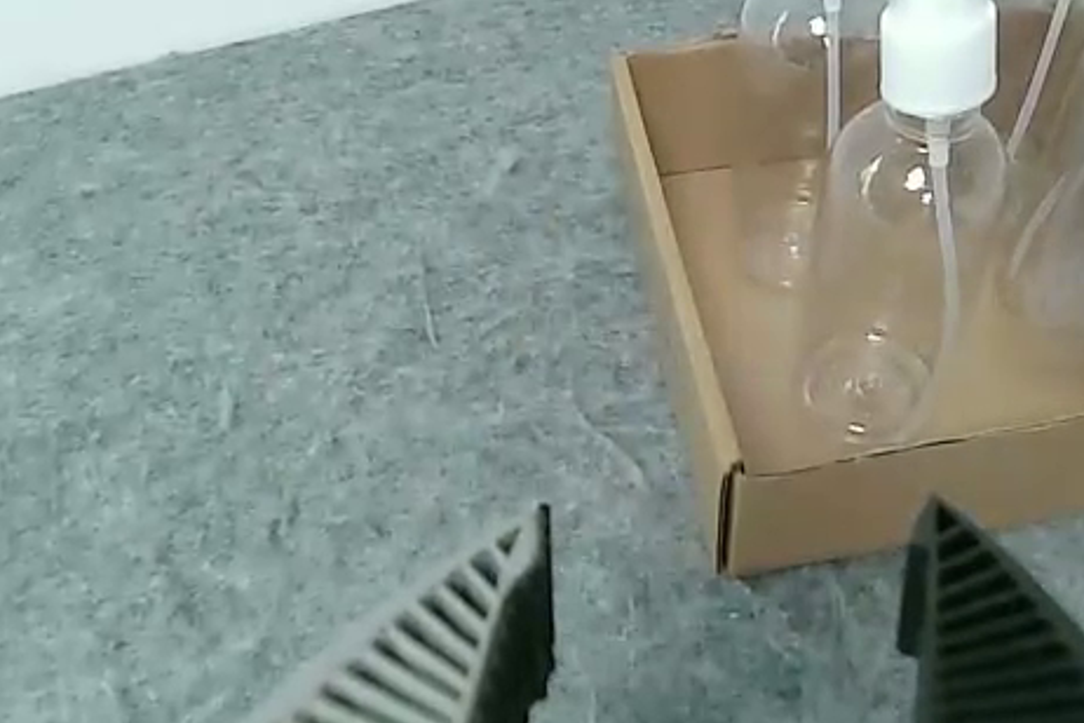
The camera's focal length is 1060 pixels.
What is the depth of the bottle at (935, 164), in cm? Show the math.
Actual span ≈ 3.8 cm
Opposite edges: (837, 143), (1002, 179)
Span in pixels = √((1002 - 837)² + (179 - 143)²) = 169 px
Depth = focal length × actual span / span in pixels = 1060 × 3.8 / 169 = 23.8 cm
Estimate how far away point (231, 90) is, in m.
0.407
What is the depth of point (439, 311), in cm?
33.2
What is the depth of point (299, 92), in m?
0.404
